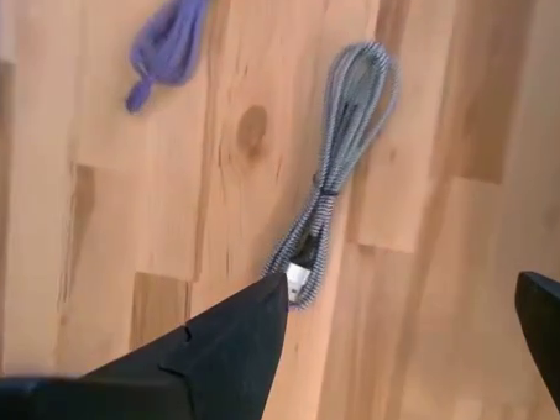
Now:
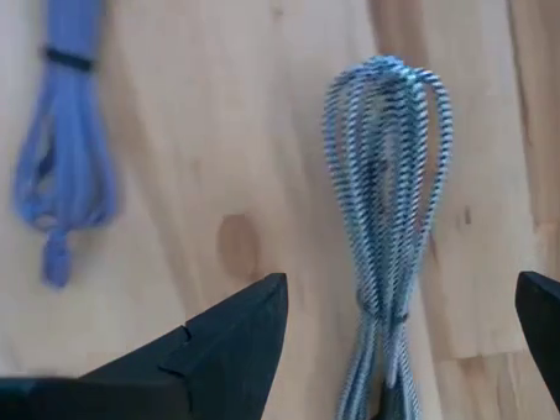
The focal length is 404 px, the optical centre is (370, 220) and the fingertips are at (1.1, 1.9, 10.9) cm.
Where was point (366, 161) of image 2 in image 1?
[345, 101]
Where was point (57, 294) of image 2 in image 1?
[126, 118]
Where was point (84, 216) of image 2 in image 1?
[168, 75]
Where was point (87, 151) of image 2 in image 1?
[188, 36]
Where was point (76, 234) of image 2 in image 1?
[158, 84]
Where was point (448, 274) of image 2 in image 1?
[370, 188]
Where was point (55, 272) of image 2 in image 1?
[133, 103]
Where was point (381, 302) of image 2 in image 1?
[326, 181]
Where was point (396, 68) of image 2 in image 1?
[376, 52]
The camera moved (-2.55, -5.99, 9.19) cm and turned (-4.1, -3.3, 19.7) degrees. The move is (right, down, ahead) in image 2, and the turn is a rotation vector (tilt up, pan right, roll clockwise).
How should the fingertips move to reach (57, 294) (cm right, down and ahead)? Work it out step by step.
Same point in image 1: (126, 118)
Lens distortion: small
Without the rotation = (126, 118) rotated by (4.1, 3.3, -19.7) degrees = (129, 175)
Shift in y = 175 - 294 = -119 px
Pixels from centre = 175 - 220 = -45 px
Depth = (focal length × move down - pixels from centre × move ahead) / shift = (404 × (-5.99) - (-45) × 9.19) / (-119) = (-2419.96 - (-413.55)) / (-119) = -2006.41 / (-119) = 16.9 cm
Right of the camera ≈ -13.3 cm
Down from the camera ≈ 3.2 cm
From the fingertips = (right, down, depth) - fingertips = (-13.3, 3.2, 16.9) - (1.1, 1.9, 10.9) = (-14.4, 1.3, 6.0) cm
Between the fingers? no
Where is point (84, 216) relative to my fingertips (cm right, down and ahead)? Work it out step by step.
Same point in image 1: (168, 75)
Lens distortion: small
Without the rotation = (168, 75) rotated by (4.1, 3.3, -19.7) degrees = (151, 120)
Shift in y = 120 - 216 = -96 px
Pixels from centre = 120 - 220 = -100 px
Depth = (focal length × move down - pixels from centre × move ahead) / shift = (404 × (-5.99) - (-100) × 9.19) / (-96) = (-2419.96 - (-919)) / (-96) = -1500.96 / (-96) = 15.6 cm
Right of the camera ≈ -11.2 cm
Down from the camera ≈ -0.1 cm
From the fingertips = (right, down, depth) - fingertips = (-11.2, -0.1, 15.6) - (1.1, 1.9, 10.9) = (-12.3, -2.0, 4.7) cm
Between the fingers? no
